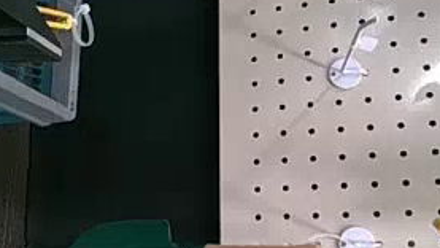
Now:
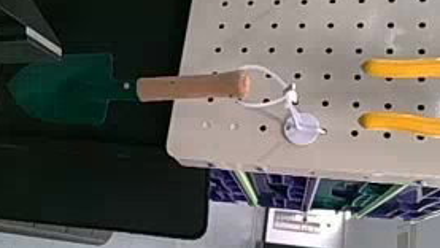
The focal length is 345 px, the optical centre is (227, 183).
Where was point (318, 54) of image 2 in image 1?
[362, 160]
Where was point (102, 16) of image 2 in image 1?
[124, 123]
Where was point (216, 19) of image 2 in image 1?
[249, 127]
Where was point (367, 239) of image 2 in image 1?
hidden
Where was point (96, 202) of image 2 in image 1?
out of view
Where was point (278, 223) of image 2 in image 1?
hidden
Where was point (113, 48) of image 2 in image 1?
[142, 158]
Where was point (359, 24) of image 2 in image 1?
[400, 124]
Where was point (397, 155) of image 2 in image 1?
out of view
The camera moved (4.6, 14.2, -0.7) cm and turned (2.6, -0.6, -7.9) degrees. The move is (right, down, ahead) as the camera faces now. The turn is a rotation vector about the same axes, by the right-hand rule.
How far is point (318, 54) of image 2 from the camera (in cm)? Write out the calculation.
In image 1: (362, 160)
Lens distortion: small
With the camera's turn undone = (362, 160) rotated by (-2.6, 0.6, 7.9) degrees = (367, 195)
Shift in y = 195 - 54 = 141 px
Pixels from centre = 195 - 183 = 12 px
Depth = (focal length * move down - pixels from centre * move ahead) / shift = (345 * 14.2 - 12 * (-0.7)) / 141 = (4899 - (-8.4)) / 141 = 4907.4 / 141 = 34.8 cm
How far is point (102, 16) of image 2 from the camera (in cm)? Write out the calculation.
In image 1: (124, 123)
Lens distortion: small
With the camera's turn undone = (124, 123) rotated by (-2.6, 0.6, 7.9) degrees = (137, 126)
Shift in y = 126 - 16 = 110 px
Pixels from centre = 126 - 183 = -57 px
Depth = (focal length * move down - pixels from centre * move ahead) / shift = (345 * 14.2 - (-57) * (-0.7)) / 110 = (4899 - 39.9) / 110 = 4859.1 / 110 = 44.2 cm
